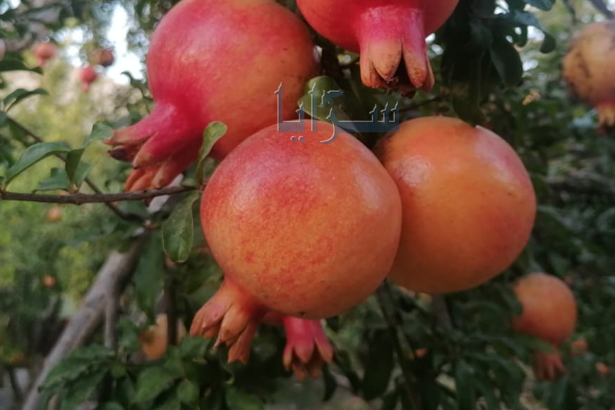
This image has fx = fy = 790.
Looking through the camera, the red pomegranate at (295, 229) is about 12.3 in away.
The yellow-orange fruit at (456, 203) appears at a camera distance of 13.9 in.
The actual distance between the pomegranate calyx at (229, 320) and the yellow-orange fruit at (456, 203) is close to 4.4 in.
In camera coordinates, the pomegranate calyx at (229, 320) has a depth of 13.6 in.
